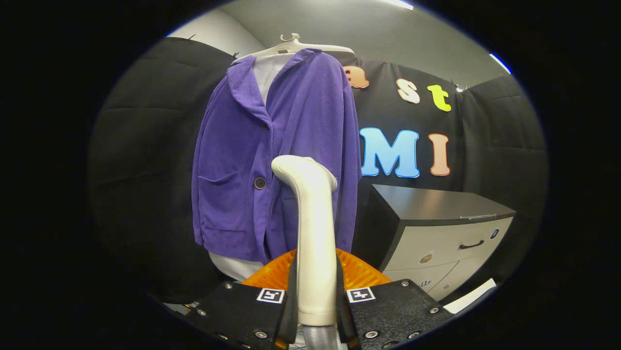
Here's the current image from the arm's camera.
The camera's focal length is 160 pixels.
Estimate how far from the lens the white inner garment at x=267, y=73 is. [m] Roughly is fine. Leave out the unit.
0.29
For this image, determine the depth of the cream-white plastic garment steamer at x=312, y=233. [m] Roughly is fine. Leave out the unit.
0.12
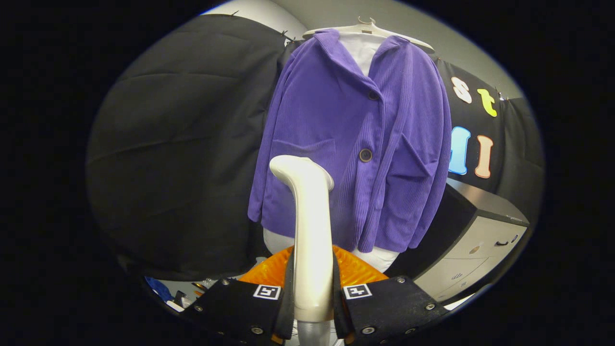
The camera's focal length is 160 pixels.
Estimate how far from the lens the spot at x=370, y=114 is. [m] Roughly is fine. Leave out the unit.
0.23
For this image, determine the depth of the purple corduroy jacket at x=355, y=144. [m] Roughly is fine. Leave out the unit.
0.24
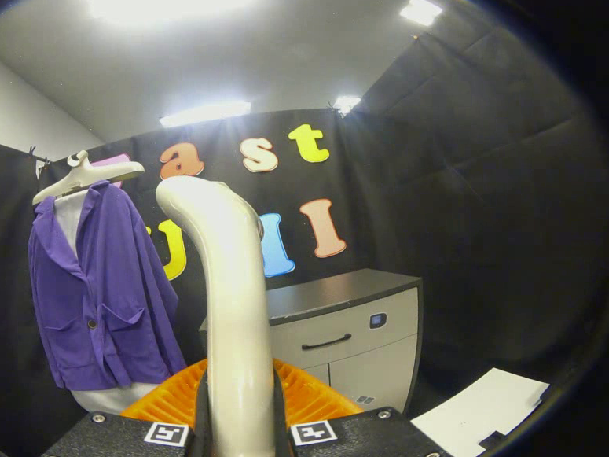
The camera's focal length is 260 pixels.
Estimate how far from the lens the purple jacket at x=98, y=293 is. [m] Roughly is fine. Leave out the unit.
0.40
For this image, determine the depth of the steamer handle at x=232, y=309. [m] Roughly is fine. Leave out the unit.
0.12
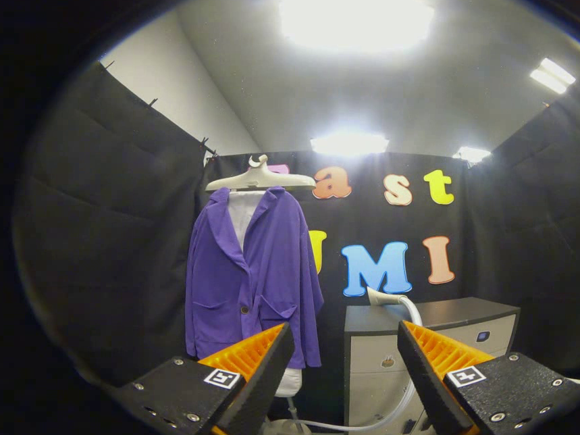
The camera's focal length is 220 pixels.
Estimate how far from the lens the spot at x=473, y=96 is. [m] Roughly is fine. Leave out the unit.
1.58
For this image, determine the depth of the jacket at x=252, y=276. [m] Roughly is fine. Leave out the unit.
0.55
